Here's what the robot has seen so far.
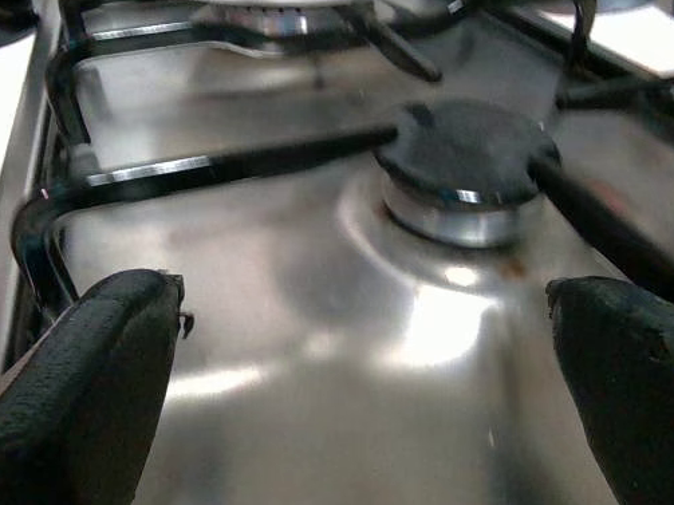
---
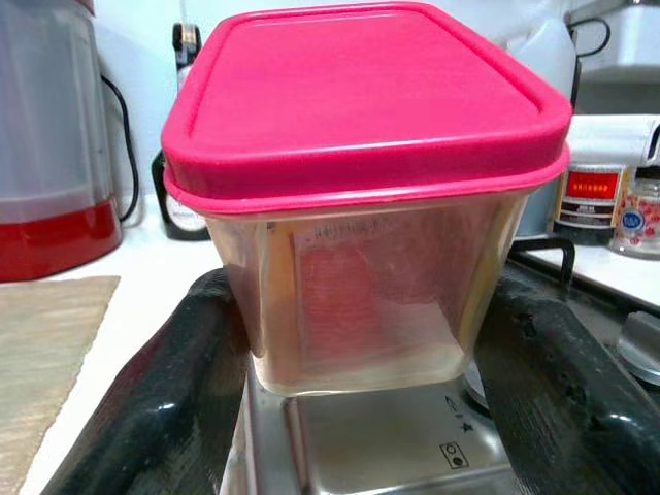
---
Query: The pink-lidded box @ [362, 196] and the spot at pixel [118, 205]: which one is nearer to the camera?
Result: The pink-lidded box @ [362, 196].
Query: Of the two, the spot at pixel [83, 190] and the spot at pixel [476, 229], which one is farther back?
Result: The spot at pixel [83, 190].
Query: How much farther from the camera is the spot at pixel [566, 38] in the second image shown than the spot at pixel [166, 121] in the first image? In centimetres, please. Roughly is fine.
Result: 25 cm.
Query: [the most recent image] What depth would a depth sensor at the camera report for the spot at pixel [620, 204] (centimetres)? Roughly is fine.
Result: ~46 cm.
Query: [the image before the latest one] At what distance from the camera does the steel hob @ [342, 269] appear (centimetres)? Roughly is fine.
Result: ~15 cm.
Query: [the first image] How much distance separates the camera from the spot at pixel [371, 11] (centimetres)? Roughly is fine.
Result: ~23 cm.
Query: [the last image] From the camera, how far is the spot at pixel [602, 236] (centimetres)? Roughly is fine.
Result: ~47 cm.
